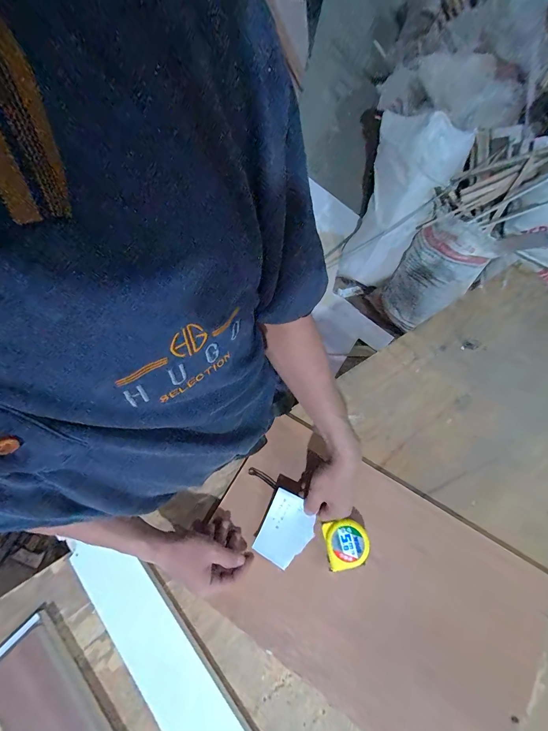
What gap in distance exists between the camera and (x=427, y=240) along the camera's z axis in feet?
3.90

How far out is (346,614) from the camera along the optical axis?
48.8cm

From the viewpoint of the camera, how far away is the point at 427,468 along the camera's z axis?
1.785ft

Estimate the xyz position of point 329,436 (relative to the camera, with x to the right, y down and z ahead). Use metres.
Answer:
(0.074, 0.095, 0.407)

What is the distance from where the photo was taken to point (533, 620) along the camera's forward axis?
0.46 m

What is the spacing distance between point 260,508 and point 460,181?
50.96 inches

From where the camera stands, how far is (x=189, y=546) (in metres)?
0.43

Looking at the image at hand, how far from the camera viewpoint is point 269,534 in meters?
0.48

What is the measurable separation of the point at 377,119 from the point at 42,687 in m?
1.99

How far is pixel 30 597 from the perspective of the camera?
0.51 meters

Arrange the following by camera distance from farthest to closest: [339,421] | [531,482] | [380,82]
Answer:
[380,82] → [531,482] → [339,421]

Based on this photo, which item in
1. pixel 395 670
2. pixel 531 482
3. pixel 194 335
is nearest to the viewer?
pixel 194 335

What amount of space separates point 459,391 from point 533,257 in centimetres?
80.5

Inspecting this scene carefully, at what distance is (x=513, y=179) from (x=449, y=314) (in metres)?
0.72

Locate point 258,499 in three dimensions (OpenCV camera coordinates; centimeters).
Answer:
(-2.7, 22.7, 51.5)

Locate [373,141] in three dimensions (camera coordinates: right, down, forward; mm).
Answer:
(455, -1025, 1392)

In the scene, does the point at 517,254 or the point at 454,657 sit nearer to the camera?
the point at 454,657

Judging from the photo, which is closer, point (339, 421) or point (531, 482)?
point (339, 421)

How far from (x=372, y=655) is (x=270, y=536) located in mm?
232

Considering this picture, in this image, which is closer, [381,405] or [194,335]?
[194,335]

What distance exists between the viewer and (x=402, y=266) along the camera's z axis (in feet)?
4.36

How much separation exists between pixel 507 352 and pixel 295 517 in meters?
0.51

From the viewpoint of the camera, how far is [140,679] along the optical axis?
0.45 meters
